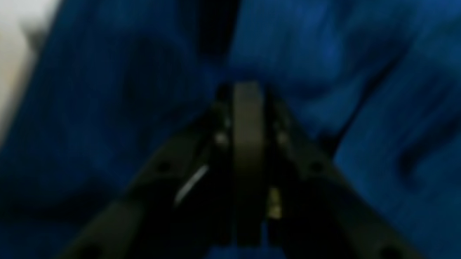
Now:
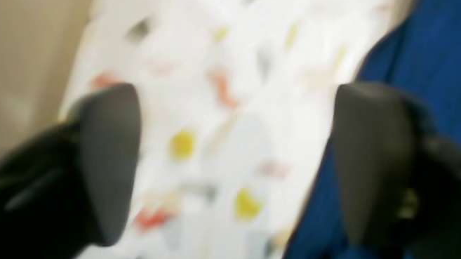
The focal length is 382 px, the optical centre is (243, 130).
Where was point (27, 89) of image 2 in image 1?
out of view
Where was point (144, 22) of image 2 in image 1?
out of view
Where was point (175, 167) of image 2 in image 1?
out of view
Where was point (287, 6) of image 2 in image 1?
out of view
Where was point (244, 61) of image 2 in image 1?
out of view
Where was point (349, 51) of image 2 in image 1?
out of view
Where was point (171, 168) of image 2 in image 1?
out of view
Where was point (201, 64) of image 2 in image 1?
out of view
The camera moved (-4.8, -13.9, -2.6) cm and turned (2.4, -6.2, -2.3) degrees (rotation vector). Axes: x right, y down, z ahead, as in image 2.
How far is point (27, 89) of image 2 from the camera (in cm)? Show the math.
Same point in image 1: out of view, so can't triangulate
Depth ~ 15.8 cm
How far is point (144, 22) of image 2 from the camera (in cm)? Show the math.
Same point in image 1: out of view, so can't triangulate
Depth ~ 15.5 cm
